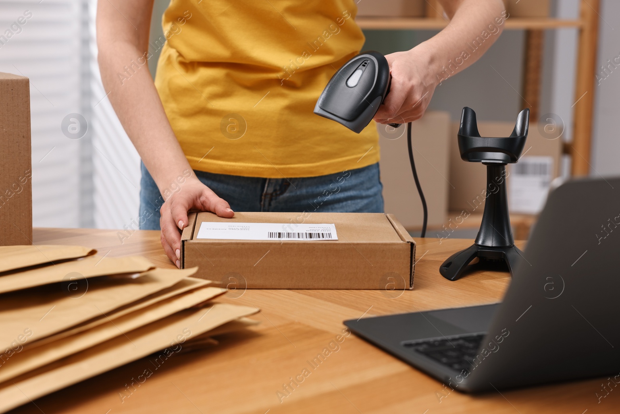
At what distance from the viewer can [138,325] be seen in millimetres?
456

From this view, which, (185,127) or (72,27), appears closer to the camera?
(185,127)

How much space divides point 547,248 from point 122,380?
31cm

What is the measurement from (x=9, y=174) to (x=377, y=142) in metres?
0.63

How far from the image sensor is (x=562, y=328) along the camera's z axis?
399 millimetres

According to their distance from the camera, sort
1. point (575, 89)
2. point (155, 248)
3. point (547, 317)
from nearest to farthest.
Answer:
point (547, 317) < point (155, 248) < point (575, 89)

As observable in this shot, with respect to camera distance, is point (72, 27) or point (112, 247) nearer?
point (112, 247)

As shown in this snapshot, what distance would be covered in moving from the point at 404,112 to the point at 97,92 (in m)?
1.77

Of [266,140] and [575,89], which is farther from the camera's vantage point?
[575,89]

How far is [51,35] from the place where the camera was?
6.70 ft

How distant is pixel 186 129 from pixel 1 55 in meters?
1.15

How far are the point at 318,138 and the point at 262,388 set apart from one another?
634 millimetres

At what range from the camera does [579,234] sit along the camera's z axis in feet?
1.20

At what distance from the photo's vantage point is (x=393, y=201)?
2.00 m

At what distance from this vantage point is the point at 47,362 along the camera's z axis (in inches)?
15.6

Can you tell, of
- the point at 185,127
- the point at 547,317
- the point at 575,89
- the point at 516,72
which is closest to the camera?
the point at 547,317

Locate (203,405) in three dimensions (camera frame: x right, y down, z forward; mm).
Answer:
(-73, 136, 400)

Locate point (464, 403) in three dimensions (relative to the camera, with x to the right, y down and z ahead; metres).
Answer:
(0.11, 0.14, 0.41)

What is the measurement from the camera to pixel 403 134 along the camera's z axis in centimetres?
199

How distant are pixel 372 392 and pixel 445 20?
5.79ft

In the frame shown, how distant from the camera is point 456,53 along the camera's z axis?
90 cm

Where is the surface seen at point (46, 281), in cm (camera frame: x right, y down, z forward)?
(-21, 6, 47)

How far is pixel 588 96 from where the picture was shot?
2.00m
